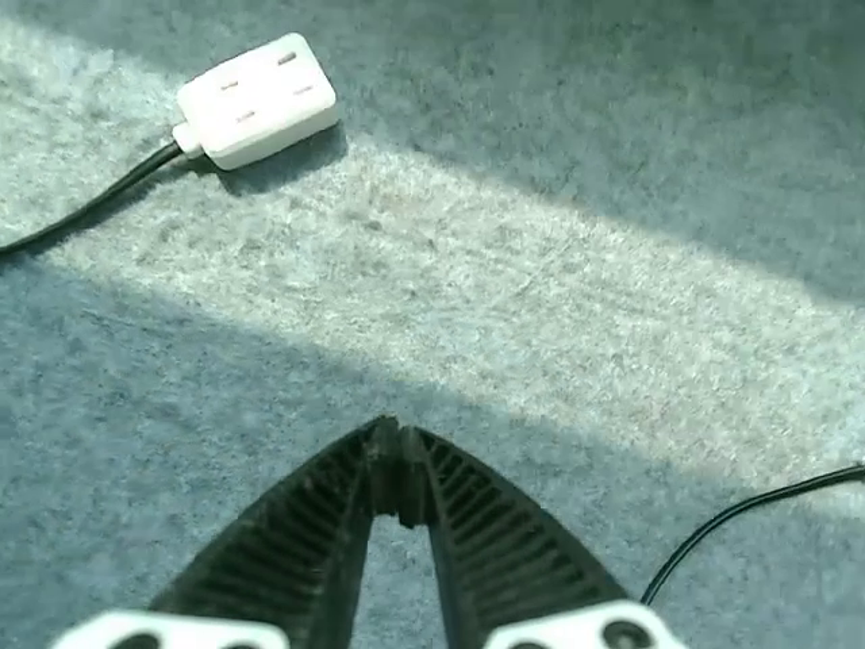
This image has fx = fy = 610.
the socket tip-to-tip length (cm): 5.7
